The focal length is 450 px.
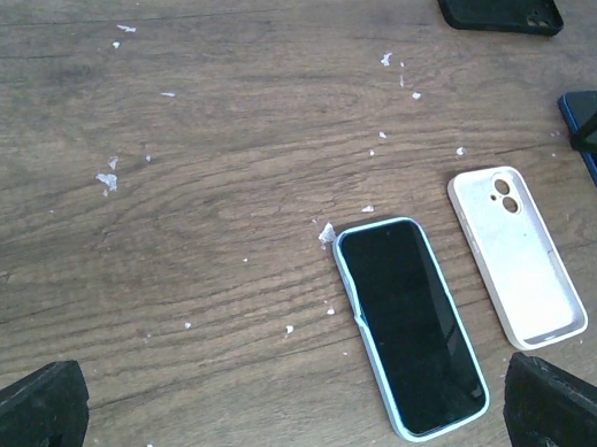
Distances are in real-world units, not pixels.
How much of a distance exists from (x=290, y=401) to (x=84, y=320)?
14.0 cm

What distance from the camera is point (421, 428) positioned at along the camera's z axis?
0.299 meters

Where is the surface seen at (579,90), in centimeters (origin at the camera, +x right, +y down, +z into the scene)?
(30.7, -14.6, 49.2)

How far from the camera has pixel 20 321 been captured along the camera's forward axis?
0.875 ft

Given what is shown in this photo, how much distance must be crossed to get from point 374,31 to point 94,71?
26.1cm

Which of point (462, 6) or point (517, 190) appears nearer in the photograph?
point (517, 190)

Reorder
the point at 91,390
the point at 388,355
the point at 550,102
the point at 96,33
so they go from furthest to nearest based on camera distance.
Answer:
the point at 550,102 > the point at 96,33 > the point at 388,355 > the point at 91,390

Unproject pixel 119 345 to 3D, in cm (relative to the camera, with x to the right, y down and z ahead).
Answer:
(-11.1, 7.6, 27.7)

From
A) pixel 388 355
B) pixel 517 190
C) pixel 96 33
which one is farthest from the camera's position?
pixel 517 190

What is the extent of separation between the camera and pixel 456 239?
37.5 centimetres

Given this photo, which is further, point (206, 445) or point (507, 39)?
point (507, 39)

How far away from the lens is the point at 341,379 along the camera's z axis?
12.05 inches

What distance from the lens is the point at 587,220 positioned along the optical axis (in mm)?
423

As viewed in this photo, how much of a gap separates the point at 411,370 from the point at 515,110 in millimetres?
293

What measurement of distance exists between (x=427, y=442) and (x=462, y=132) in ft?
0.884

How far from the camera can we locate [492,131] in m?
0.432

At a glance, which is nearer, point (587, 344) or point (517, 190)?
point (587, 344)

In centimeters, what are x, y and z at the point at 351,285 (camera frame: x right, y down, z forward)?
(3.8, 4.4, 32.2)

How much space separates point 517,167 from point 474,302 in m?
0.150

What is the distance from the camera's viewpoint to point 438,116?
421 mm

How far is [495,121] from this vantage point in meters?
0.439

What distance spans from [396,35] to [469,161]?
0.148m

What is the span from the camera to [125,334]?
0.919 ft
